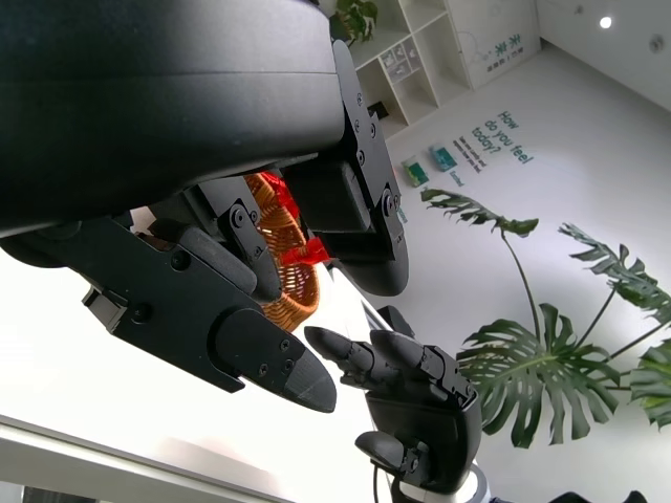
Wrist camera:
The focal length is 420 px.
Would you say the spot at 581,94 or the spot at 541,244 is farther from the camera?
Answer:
spot at 581,94
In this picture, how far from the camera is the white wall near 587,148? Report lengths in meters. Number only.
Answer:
2.98
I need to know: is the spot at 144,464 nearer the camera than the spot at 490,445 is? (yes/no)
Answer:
yes
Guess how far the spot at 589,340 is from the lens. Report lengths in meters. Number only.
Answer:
2.35
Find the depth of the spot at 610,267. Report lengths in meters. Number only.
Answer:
1.96
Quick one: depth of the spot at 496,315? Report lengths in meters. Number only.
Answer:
2.72
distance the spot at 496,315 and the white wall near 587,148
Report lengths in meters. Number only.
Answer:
1.42
